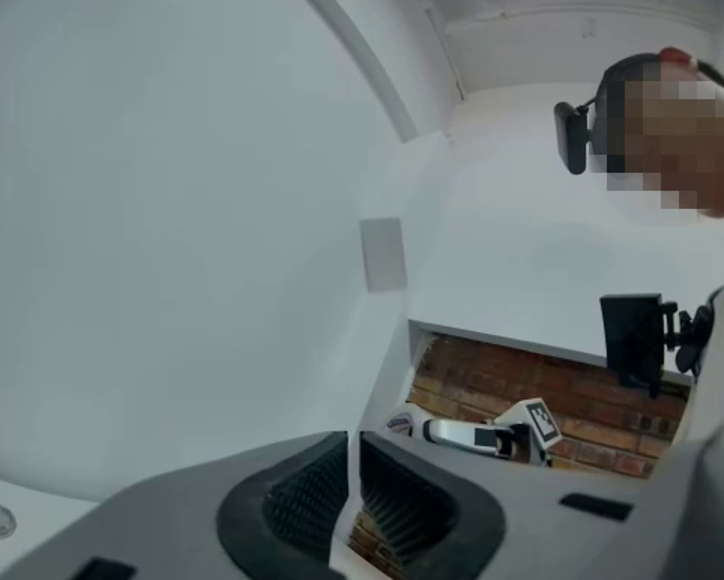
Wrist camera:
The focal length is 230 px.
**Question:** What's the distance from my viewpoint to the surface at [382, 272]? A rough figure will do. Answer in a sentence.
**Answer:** The distance from the camera to the surface at [382, 272] is 74 centimeters.

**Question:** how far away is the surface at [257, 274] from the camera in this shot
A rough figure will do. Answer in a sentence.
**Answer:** Seen from the camera, the surface at [257, 274] lies at a depth of 49 centimeters.

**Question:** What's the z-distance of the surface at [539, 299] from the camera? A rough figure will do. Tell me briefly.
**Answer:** The camera depth at the surface at [539, 299] is 53 centimeters.

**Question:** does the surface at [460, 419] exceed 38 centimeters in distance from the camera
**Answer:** yep

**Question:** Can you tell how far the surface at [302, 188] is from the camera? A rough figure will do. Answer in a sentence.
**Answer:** Judging by eye, the surface at [302, 188] is 57 centimeters from the camera.

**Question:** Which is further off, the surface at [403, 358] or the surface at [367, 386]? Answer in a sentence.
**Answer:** Comparing the surface at [403, 358] with the surface at [367, 386], the object at greater depth is the surface at [403, 358].

